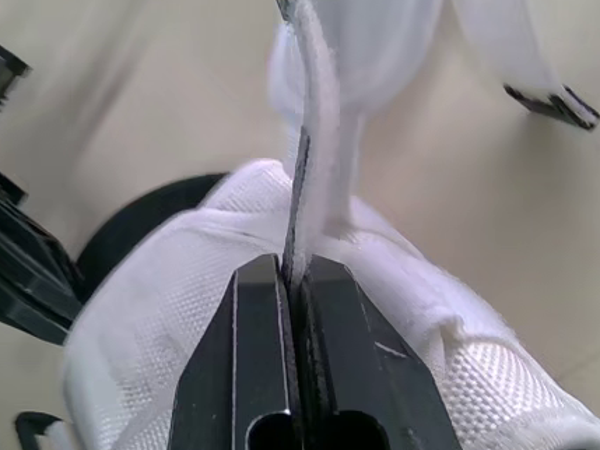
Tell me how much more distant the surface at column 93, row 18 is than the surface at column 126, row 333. The difference in camera distance, the surface at column 93, row 18 minus the surface at column 126, row 333, is 4.7 inches.
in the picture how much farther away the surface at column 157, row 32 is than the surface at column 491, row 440 Subtracting the depth of the surface at column 491, row 440 from that of the surface at column 157, row 32 gives 6.0 inches.
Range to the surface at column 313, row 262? The estimated depth of the surface at column 313, row 262 from the camera is 3.5 inches.
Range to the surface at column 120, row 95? Looking through the camera, the surface at column 120, row 95 is about 8.9 inches away.
